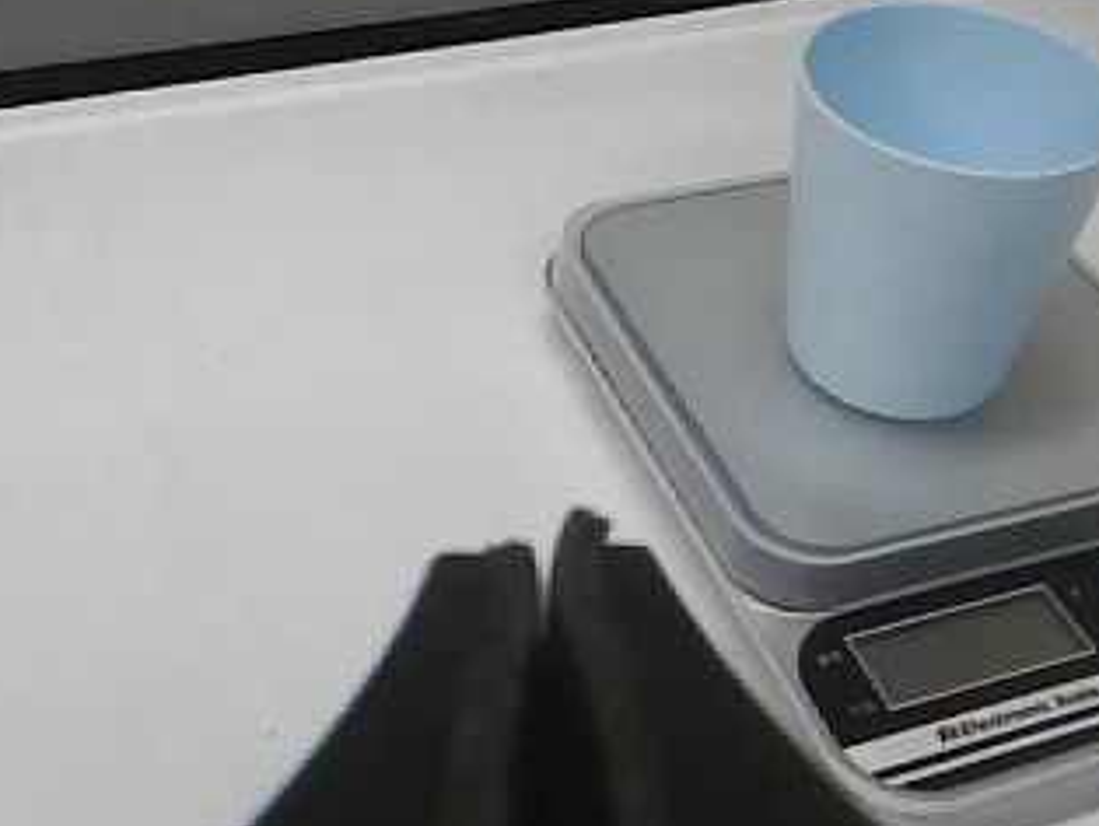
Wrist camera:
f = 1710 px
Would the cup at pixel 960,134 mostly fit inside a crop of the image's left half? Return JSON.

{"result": "no"}

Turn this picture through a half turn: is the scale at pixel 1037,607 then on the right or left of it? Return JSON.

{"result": "left"}

